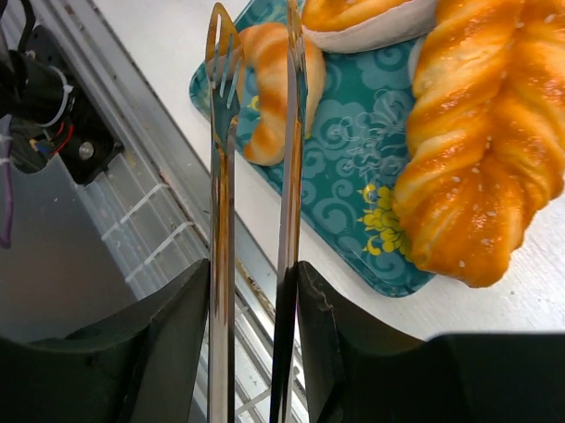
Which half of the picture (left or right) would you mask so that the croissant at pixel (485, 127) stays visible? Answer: left
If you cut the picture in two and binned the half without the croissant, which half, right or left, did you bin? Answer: left
